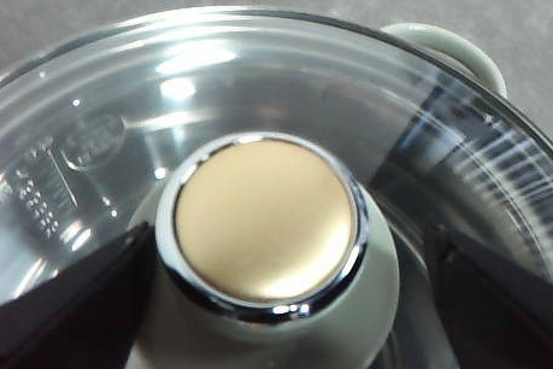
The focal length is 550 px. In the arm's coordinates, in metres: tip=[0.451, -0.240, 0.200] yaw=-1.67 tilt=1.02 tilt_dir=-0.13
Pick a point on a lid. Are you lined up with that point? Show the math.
Lid: pixel (35, 174)
Where the gripper would land if lowered vertically: (289, 238)
Offset right in the image ≈ -0.089 m
Offset up in the image ≈ 0.048 m
Image right, in the arm's axes = (cos(yaw), sin(yaw)) = (cos(-1.67), sin(-1.67)) = (-0.099, -0.995)
Image up, in the arm's axes = (-sin(yaw), cos(yaw)) = (0.995, -0.099)
Move = offset right × image right + offset up × image up = -0.089 × (-0.099, -0.995) + 0.048 × (0.995, -0.099) = (0.057, 0.084) m
New position = tip + move = (0.451, -0.240) + (0.057, 0.084) = (0.508, -0.156) m
Length of the move = √(0.057² + 0.084²) = 0.102 m
Lined up (within 0.02 m)? 0.102 ≥ 0.02, so no
